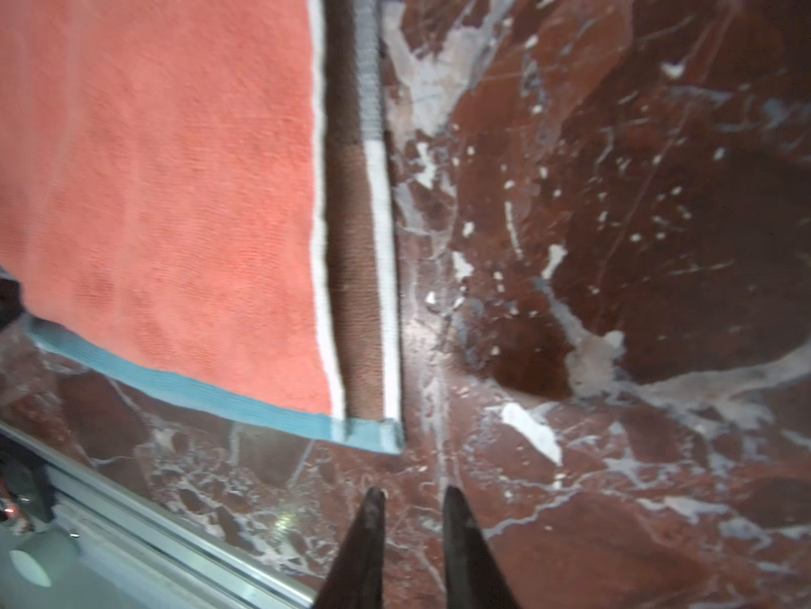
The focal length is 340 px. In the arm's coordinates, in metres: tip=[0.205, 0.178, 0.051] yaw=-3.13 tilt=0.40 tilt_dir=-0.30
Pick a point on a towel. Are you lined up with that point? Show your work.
Towel: pixel (160, 150)
Spot straight below the gripper: (449, 406)
Gap right in the image ≈ -0.115 m
Gap up in the image ≈ 0.087 m
Image right, in the arm's axes = (cos(yaw), sin(yaw)) = (cos(-3.13), sin(-3.13)) = (-1.000, -0.012)
Image up, in the arm's axes = (-sin(yaw), cos(yaw)) = (0.012, -1.000)
Move = gap right × image right + gap up × image up = -0.115 × (-1.000, -0.012) + 0.087 × (0.012, -1.000) = (0.116, -0.086) m
New position = tip + move = (0.205, 0.178) + (0.116, -0.086) = (0.321, 0.092) m
Length of the move = √(0.116² + (-0.086)²) = 0.144 m
Lined up (within 0.02 m)? 0.144 ≥ 0.02, so no
